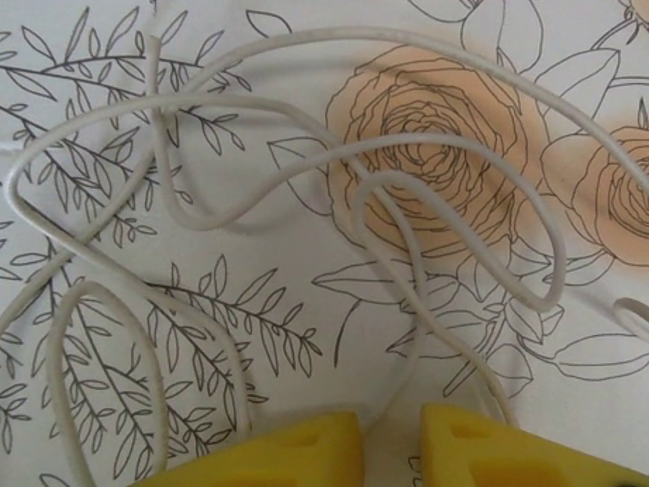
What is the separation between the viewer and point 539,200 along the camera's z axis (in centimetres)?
9.6

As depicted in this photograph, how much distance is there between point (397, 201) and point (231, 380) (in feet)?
0.136

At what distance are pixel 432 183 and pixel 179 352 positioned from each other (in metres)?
0.052

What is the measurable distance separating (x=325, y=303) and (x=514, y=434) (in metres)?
0.037

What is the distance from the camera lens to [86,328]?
0.308 feet

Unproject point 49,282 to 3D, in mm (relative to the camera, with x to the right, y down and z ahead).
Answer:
(-45, 6, 94)

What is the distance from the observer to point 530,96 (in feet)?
0.318

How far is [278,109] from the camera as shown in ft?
0.314

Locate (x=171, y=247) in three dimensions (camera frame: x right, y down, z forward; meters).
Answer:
(-0.026, 0.001, 0.095)

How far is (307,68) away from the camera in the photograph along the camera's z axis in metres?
0.096

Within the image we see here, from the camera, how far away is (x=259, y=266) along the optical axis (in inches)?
3.73

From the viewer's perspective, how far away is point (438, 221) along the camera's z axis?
9.6 centimetres

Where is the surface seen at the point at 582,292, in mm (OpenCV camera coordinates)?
(47, 9, 96)

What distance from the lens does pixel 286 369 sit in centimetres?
9.4

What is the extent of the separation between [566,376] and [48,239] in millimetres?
92

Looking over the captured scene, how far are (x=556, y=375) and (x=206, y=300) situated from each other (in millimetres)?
63

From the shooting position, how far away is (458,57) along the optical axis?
0.317 feet

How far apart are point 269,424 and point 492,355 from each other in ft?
0.132
